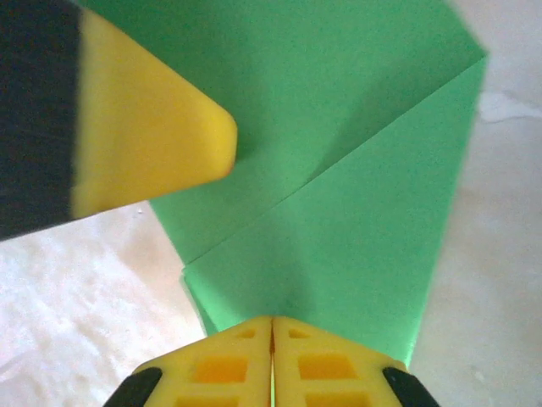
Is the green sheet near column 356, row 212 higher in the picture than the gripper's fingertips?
Yes.
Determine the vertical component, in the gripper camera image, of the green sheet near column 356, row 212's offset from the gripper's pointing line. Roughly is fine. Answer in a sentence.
Relative to where the jaws point in the wrist view, the green sheet near column 356, row 212 is 3 cm up.
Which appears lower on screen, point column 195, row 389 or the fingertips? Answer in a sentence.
In the photo, point column 195, row 389 appears lower than the fingertips.
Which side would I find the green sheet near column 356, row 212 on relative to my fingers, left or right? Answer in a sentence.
In this image, the green sheet near column 356, row 212 sits on the gripper's right.
